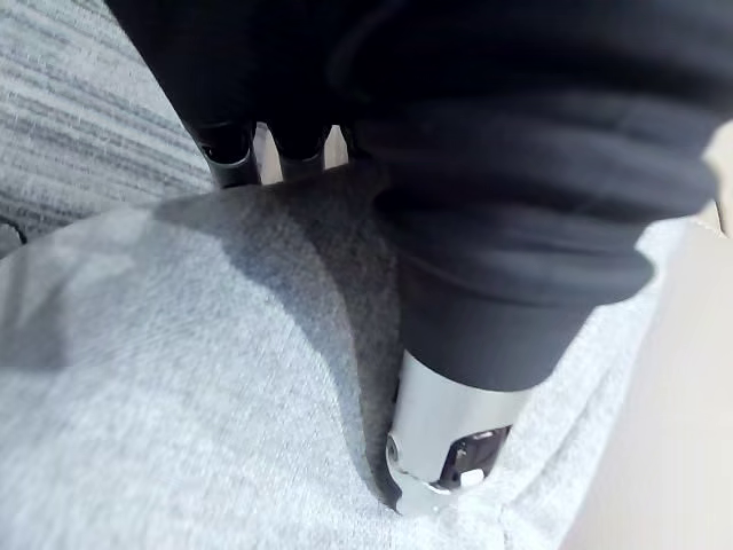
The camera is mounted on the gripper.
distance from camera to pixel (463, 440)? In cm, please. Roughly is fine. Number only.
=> 9
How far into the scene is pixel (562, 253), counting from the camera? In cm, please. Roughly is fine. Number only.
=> 6
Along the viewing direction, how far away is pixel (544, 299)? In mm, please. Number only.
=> 67
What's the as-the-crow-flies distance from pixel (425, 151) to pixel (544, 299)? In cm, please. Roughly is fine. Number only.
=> 4
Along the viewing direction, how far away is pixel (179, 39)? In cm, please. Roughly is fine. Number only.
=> 7
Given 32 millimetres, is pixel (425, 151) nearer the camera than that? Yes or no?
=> No.
